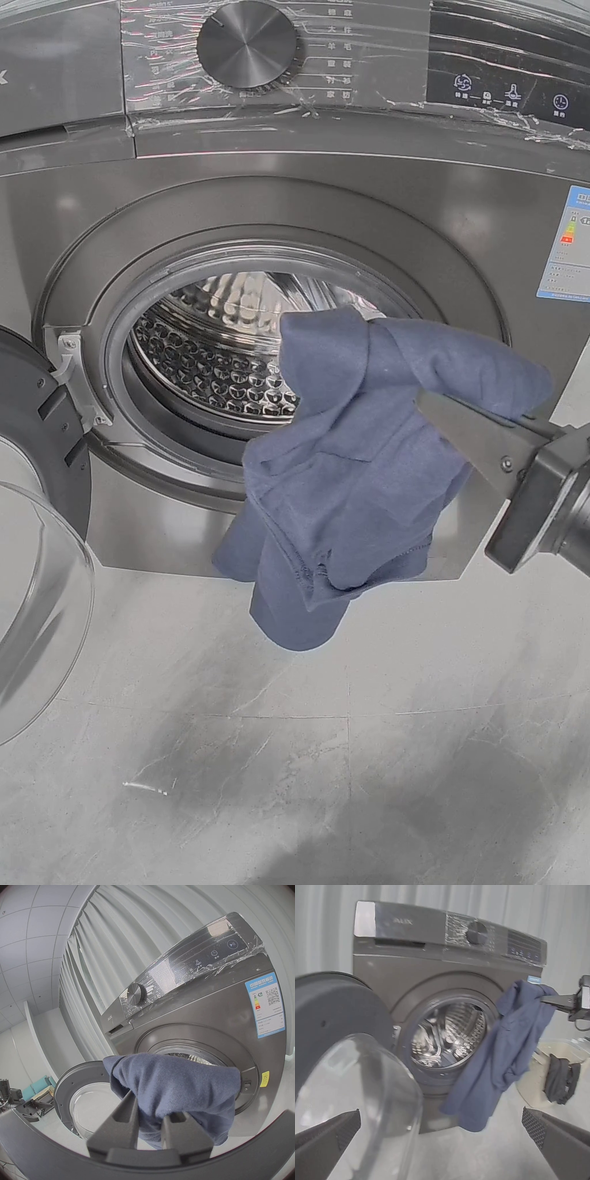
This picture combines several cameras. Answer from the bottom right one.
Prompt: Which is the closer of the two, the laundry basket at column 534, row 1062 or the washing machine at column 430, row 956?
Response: The washing machine

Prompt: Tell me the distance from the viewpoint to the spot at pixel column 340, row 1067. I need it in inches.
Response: Around 7.8 inches

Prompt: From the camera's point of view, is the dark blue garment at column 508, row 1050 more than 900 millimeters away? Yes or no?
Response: No

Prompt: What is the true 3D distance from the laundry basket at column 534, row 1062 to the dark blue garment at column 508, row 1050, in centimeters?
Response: Around 67.0 centimeters

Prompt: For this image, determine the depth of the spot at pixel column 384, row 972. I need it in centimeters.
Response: Around 38.5 centimeters

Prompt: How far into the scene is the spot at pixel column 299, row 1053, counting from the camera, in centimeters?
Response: Around 13.1 centimeters

